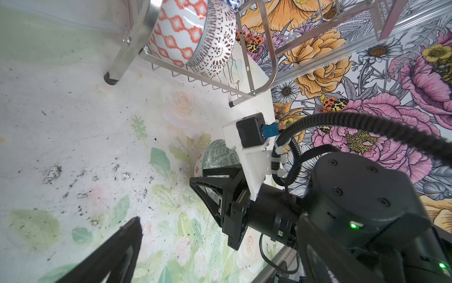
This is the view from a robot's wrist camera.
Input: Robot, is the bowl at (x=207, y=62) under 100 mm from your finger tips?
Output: No
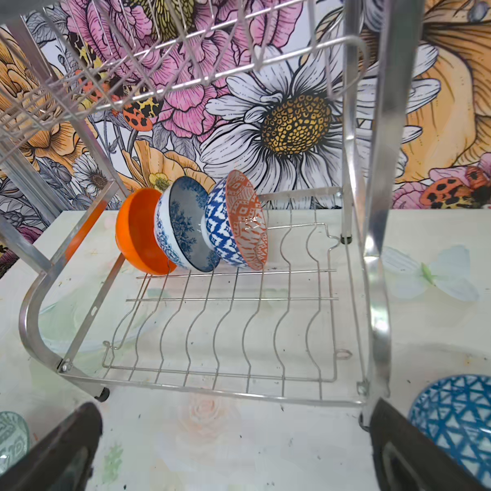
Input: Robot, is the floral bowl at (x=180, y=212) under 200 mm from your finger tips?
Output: No
